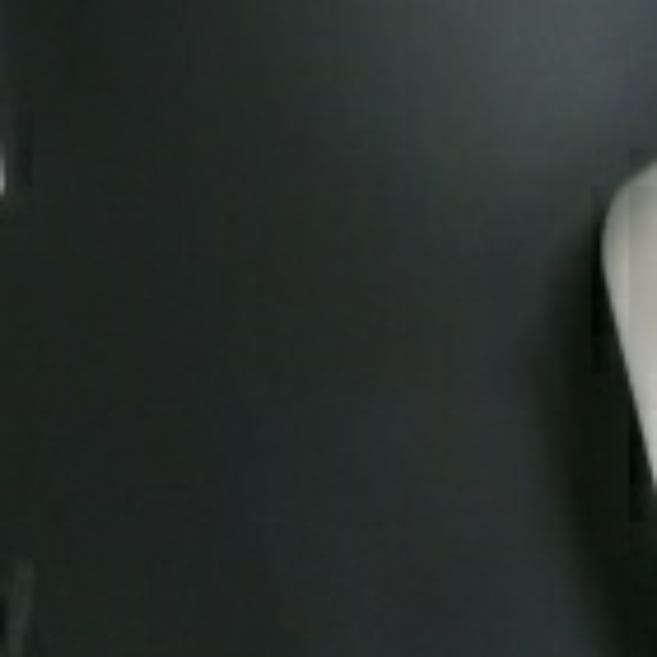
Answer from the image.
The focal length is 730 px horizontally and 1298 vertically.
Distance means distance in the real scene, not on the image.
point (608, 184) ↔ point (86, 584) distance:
171 mm
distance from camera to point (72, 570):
200 mm
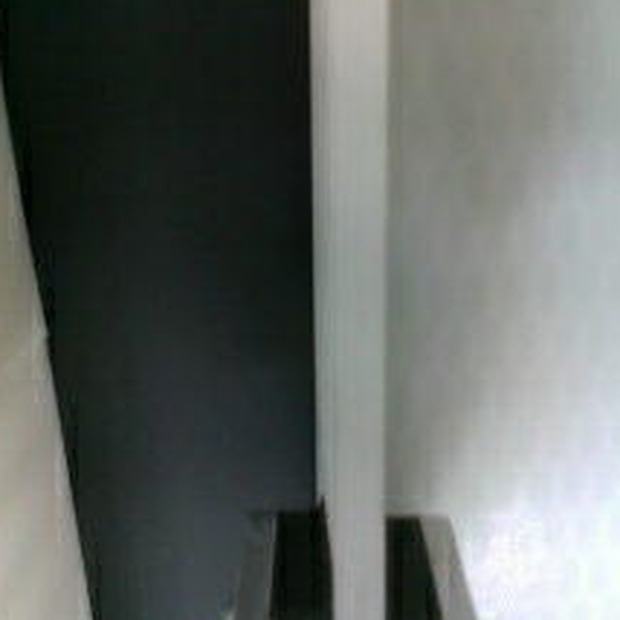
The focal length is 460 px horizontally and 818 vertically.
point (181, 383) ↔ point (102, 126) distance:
37 mm
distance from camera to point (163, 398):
110 mm
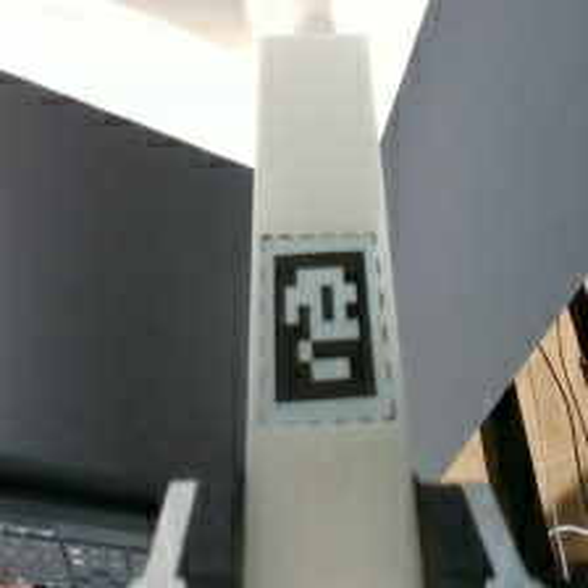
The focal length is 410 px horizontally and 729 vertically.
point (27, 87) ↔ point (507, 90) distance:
227 mm
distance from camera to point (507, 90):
199 mm
